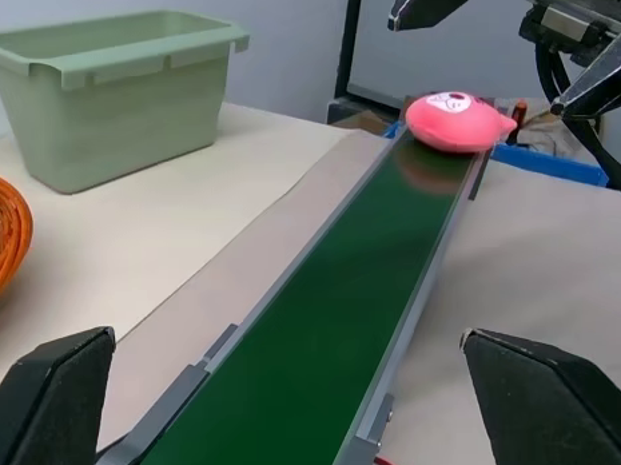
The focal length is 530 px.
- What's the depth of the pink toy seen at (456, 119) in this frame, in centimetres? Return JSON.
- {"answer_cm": 51.4}
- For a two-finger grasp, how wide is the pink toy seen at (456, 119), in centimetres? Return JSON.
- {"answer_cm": 6.3}
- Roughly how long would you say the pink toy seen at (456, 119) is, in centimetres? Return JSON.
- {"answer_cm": 9.8}
